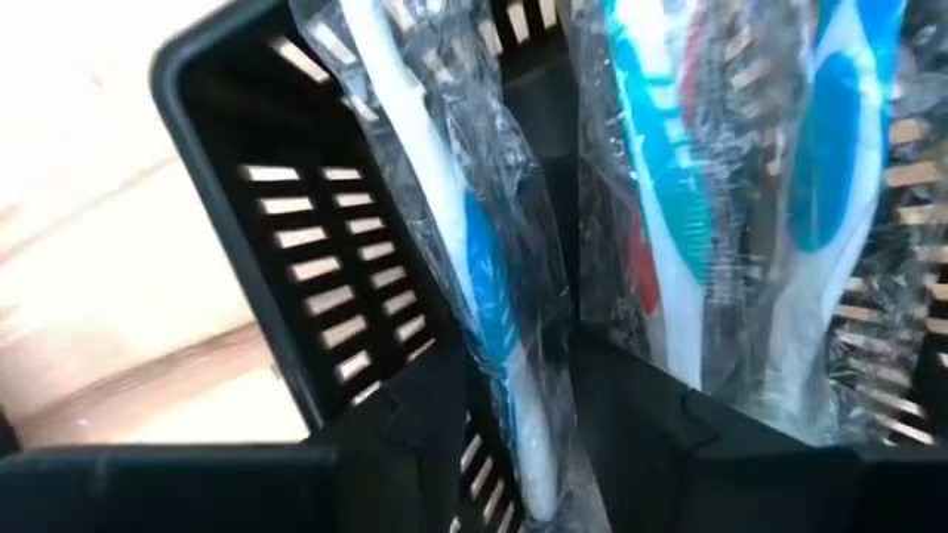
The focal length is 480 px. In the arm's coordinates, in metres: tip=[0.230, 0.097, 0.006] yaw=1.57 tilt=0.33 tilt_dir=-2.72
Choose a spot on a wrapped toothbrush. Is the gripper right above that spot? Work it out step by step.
Wrapped toothbrush: pixel (496, 310)
Where the gripper would land: (522, 355)
Gap right in the picture ≈ -0.003 m
Gap up in the picture ≈ 0.014 m
Picture right, in the arm's axes = (cos(yaw), sin(yaw)) = (cos(1.57), sin(1.57)) = (0.001, 1.000)
Picture up, in the arm's axes = (-sin(yaw), cos(yaw)) = (-1.000, 0.001)
Move = gap right × picture right + gap up × picture up = -0.003 × (0.001, 1.000) + 0.014 × (-1.000, 0.001) = (-0.014, -0.003) m
New position = tip + move = (0.230, 0.097) + (-0.014, -0.003) = (0.216, 0.094) m
Length of the move = √((-0.014)² + (-0.003)²) = 0.014 m
Lined up (within 0.02 m)? 0.014 < 0.02, so yes
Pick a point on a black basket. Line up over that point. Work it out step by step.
Black basket: pixel (282, 222)
Where the gripper would land: (522, 355)
Gap right in the picture ≈ -0.046 m
Gap up in the picture ≈ 0.030 m
Picture right, in the arm's axes = (cos(yaw), sin(yaw)) = (cos(1.57), sin(1.57)) = (0.001, 1.000)
Picture up, in the arm's axes = (-sin(yaw), cos(yaw)) = (-1.000, 0.001)
Move = gap right × picture right + gap up × picture up = -0.046 × (0.001, 1.000) + 0.030 × (-1.000, 0.001) = (-0.030, -0.046) m
New position = tip + move = (0.230, 0.097) + (-0.030, -0.046) = (0.200, 0.051) m
Length of the move = √((-0.030)² + (-0.046)²) = 0.055 m
Lined up before moving (within 0.02 m)? 0.055 ≥ 0.02, so no
